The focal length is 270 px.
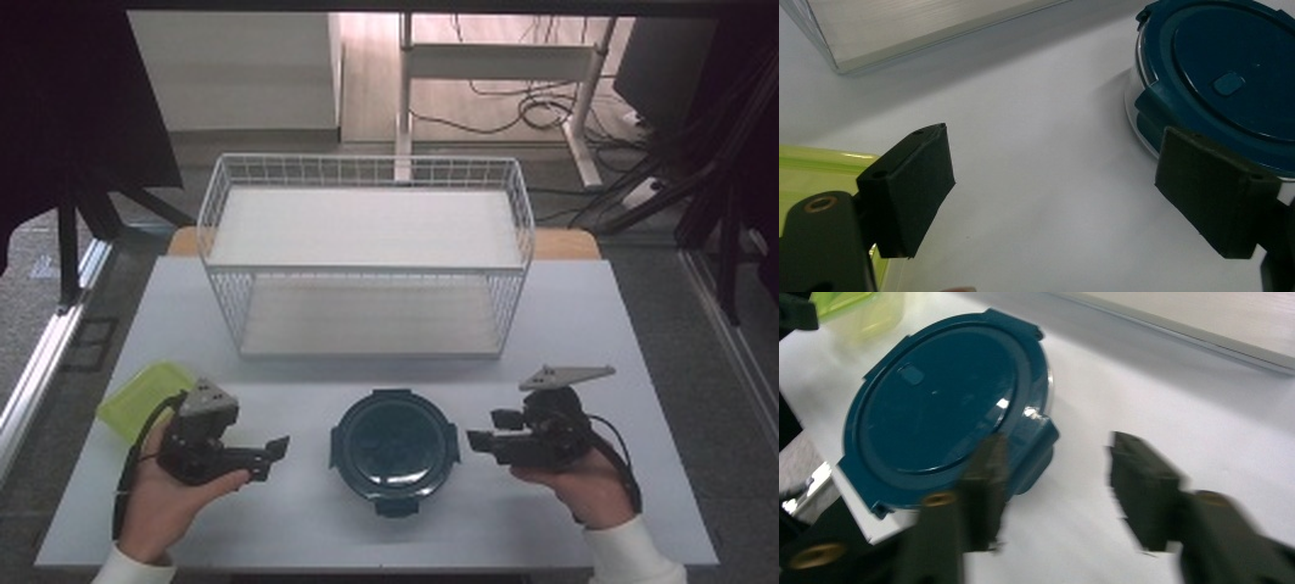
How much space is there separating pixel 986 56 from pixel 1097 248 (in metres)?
0.18

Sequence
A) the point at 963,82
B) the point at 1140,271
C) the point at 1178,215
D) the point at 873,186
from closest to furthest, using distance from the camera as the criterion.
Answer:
the point at 873,186 → the point at 1140,271 → the point at 1178,215 → the point at 963,82

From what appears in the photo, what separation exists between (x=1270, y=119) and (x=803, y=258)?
0.681ft

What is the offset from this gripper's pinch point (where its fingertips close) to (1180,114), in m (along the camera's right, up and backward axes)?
(0.075, 0.013, -0.039)

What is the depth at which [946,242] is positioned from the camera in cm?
16.3

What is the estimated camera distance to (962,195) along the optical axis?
6.96 inches

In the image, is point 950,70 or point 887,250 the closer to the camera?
point 887,250

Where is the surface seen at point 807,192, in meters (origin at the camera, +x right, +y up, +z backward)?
(-0.143, -0.029, -0.163)

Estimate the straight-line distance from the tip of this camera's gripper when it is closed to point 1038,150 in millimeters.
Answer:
92

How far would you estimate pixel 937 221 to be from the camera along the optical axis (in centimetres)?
16.7

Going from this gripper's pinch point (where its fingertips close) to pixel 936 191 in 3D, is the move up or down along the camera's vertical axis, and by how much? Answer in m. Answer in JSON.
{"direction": "down", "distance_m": 0.020}

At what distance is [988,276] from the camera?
6.21 inches

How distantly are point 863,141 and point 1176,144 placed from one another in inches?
7.60

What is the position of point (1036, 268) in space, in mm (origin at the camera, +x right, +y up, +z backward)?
(0, -76, -164)

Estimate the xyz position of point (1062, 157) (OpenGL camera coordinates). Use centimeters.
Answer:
(2.0, -0.9, -20.0)

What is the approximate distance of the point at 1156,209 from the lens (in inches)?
7.57

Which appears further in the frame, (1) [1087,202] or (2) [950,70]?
(2) [950,70]

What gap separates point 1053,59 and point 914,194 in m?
0.20

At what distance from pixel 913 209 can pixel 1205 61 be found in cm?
18.1

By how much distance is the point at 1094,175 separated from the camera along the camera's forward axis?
0.648 ft

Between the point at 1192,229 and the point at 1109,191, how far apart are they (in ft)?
0.21

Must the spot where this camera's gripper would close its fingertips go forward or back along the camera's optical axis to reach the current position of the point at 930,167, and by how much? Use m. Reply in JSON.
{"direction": "back", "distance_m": 0.020}

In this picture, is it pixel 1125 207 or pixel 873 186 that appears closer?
pixel 873 186

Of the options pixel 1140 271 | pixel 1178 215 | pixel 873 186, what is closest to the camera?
pixel 873 186

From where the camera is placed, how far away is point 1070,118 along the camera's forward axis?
21.6 centimetres

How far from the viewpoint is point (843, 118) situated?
0.19 m

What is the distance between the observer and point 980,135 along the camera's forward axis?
198mm
